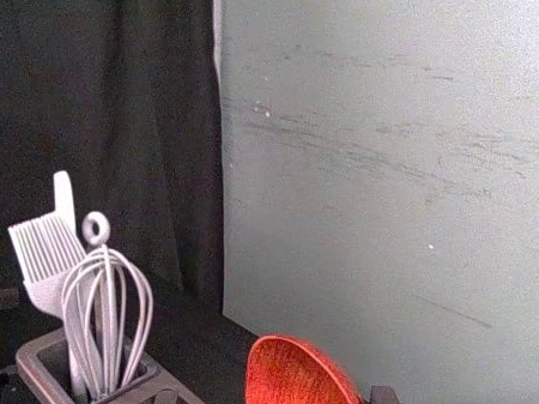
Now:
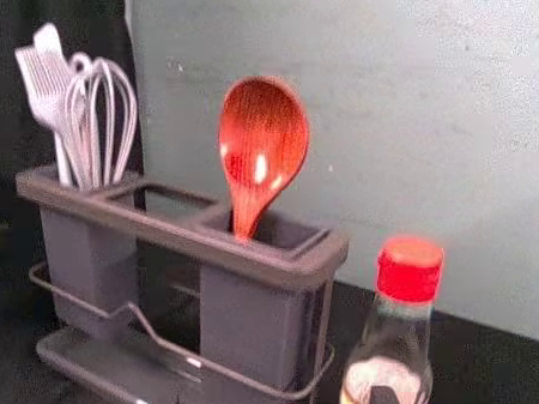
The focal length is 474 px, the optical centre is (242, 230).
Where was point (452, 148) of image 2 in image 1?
out of view
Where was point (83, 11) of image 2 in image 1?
[168, 52]
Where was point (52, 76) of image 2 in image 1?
[53, 254]
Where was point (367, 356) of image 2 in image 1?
out of view
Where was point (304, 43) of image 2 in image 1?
[411, 102]
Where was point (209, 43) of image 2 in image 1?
[300, 91]
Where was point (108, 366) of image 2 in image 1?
out of view
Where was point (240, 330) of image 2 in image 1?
out of view
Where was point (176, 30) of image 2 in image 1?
[266, 73]
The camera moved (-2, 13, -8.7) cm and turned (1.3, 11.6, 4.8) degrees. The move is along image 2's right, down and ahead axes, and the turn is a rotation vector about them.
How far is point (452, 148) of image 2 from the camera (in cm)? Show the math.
Match in image 1: out of view, so can't triangulate
Estimated depth ≈ 71.1 cm
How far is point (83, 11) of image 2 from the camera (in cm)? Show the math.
Match in image 1: (168, 52)
Lens distortion: small
Corrected for the turn = (168, 52) rotated by (-1.3, -11.6, -4.8) degrees = (51, 66)
Disparity in y = 66 - 11 = 55 px
Pixels from centre = 66 - 230 = -164 px
Depth = (focal length · move down - pixels from centre · move ahead) / disparity = (474 · 13 - (-164) · (-8.7)) / 55 = (6162 - 1426.8) / 55 = 4735.2 / 55 = 86.1 cm
